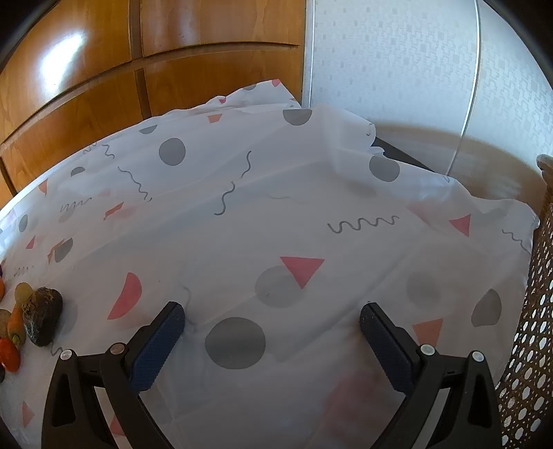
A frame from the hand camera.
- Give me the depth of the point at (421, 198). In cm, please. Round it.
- Somewhere near 16 centimeters.
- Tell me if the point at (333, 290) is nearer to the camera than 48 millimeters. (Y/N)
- N
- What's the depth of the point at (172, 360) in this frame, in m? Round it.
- Its depth is about 0.09 meters.
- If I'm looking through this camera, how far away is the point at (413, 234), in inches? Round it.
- Maybe 6 inches.
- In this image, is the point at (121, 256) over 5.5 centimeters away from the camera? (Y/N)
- Y
